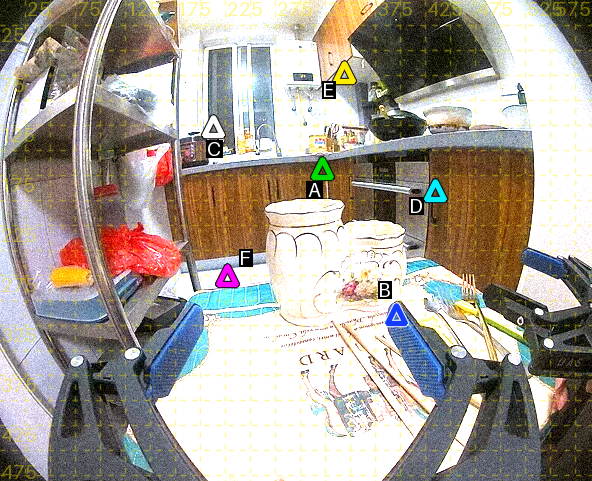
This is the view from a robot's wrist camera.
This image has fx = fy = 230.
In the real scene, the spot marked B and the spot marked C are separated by 240.9 cm, point to point.
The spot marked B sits 9.8 cm from the camera.
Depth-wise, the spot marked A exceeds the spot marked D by 100.4 cm.
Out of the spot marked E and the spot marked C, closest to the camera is the spot marked E.
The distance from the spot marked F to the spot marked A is 105.4 cm.
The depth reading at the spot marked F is 158.8 cm.
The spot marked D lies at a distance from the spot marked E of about 148.6 cm.
